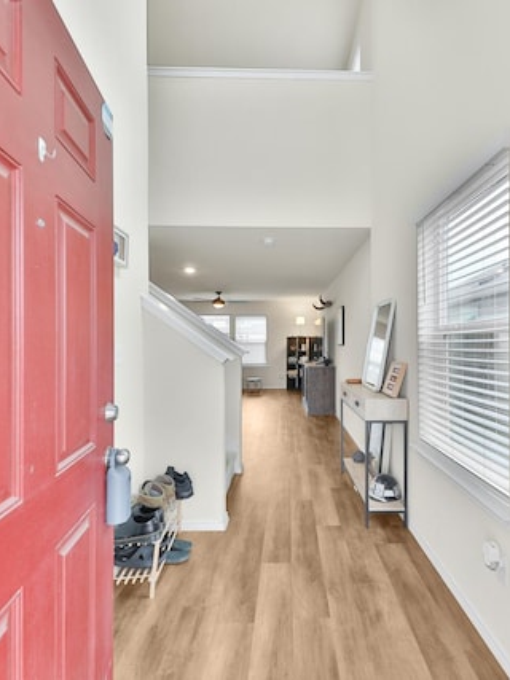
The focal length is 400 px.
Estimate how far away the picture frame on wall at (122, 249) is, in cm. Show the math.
Edge pixels: (120, 228), (120, 267)
Physical size ~ 22.0 cm
Size in pixels = 267 - 228 = 39 px
Depth = focal length * physical size / size in pixels = 400 * 22.0 / 39 = 225.6 cm
